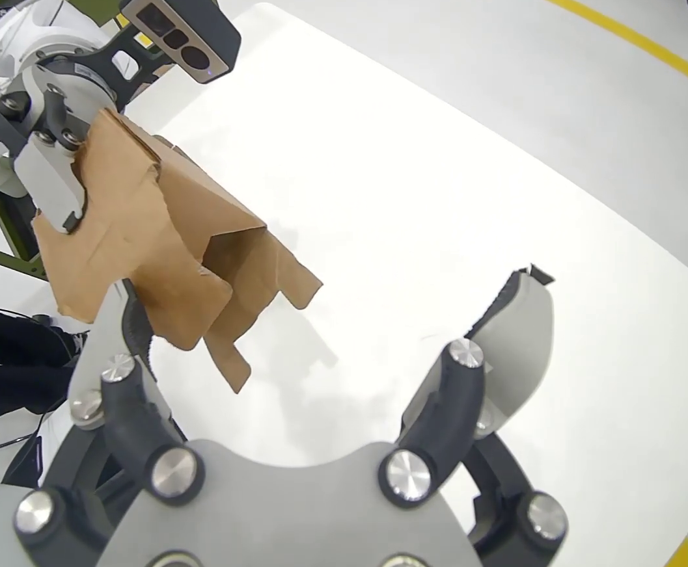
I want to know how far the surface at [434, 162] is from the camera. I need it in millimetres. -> 459 millimetres, roughly.
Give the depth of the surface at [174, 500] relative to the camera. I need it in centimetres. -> Somewhere near 5 centimetres.
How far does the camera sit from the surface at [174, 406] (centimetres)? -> The surface at [174, 406] sits about 38 centimetres away.
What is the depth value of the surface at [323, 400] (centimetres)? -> Roughly 39 centimetres from the viewpoint.
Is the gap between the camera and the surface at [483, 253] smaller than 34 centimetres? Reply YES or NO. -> NO
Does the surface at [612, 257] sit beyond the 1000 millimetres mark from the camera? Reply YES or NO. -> NO
